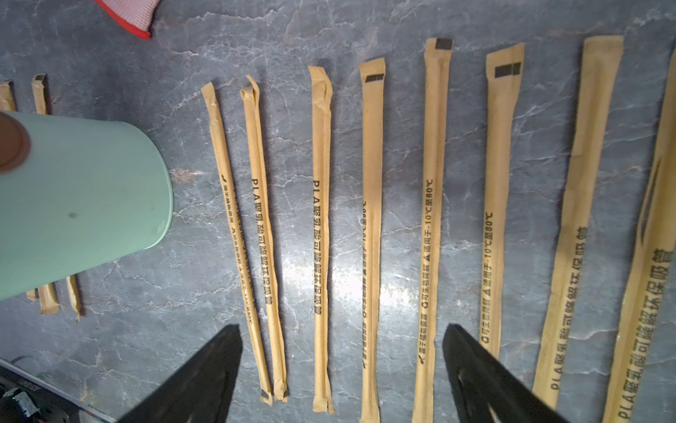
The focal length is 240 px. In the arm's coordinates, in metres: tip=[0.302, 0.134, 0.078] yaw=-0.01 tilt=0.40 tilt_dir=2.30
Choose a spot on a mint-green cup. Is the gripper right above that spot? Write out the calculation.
Mint-green cup: at (88, 200)
Spot straight below the gripper: (367, 272)
Error right in the image ≈ -0.164 m
Error up in the image ≈ 0.044 m
Image right, in the arm's axes = (cos(yaw), sin(yaw)) = (cos(-0.01), sin(-0.01)) = (1.000, -0.010)
Image up, in the arm's axes = (-sin(yaw), cos(yaw)) = (0.010, 1.000)
Move = error right · image right + error up · image up = -0.164 · (1.000, -0.010) + 0.044 · (0.010, 1.000) = (-0.164, 0.046) m
Target = tip + move = (0.302, 0.134) + (-0.164, 0.046) = (0.138, 0.180) m
Length of the move = √((-0.164)² + 0.046²) = 0.170 m
Lined up (within 0.02 m)? 0.170 ≥ 0.02, so no
